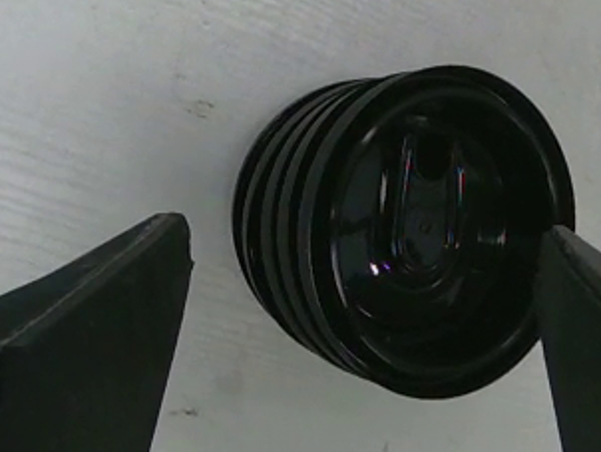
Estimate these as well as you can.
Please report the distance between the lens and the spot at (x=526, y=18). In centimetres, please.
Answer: Its depth is about 27.1cm.
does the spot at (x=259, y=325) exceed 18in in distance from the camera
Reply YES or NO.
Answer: NO
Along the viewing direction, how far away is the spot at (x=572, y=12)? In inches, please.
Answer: Around 10.8in.
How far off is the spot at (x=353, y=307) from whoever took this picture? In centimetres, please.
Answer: Roughly 21.4cm.
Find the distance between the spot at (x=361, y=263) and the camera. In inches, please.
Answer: Depth: 8.7in.
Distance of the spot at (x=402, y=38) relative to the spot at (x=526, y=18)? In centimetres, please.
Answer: Looks like 4.7cm.
